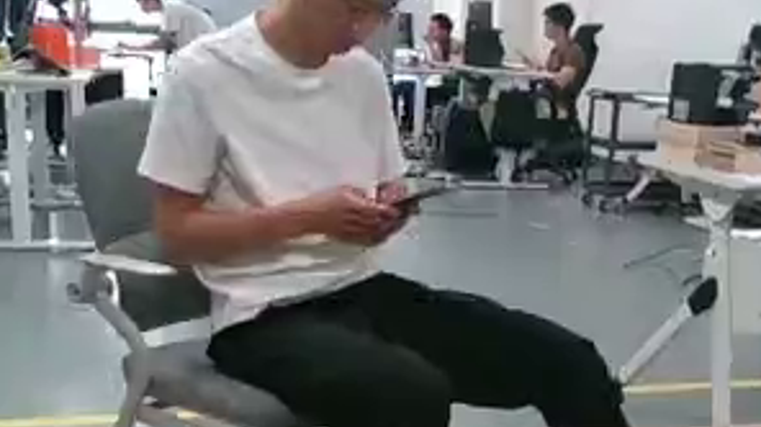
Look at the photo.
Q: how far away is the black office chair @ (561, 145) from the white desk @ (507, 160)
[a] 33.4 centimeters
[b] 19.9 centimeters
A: a
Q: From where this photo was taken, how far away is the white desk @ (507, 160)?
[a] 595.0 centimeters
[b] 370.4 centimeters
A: a
